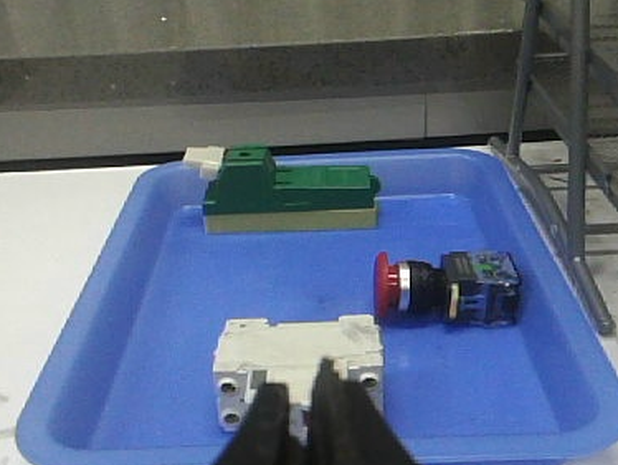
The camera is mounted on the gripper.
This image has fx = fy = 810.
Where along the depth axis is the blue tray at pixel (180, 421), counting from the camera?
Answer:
~38.2 centimetres
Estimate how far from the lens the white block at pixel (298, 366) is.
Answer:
~35.8 centimetres
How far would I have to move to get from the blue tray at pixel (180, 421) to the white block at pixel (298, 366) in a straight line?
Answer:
~6.7 centimetres
